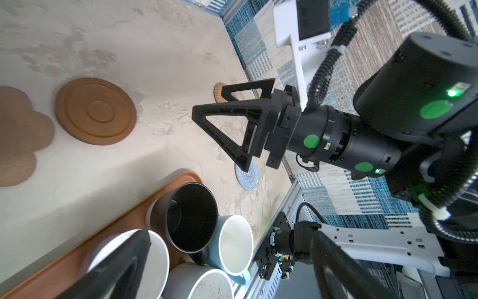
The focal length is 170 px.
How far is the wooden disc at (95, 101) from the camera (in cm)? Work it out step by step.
Physical size ~ 11.1 cm
Opposite edges: (95, 78), (95, 144)
Apparent size = 144 - 78 = 66 px
Depth = focal length * physical size / apparent size = 170 * 11.1 / 66 = 28.6 cm
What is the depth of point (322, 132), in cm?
17.0
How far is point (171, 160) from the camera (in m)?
0.356
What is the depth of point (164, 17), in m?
0.458
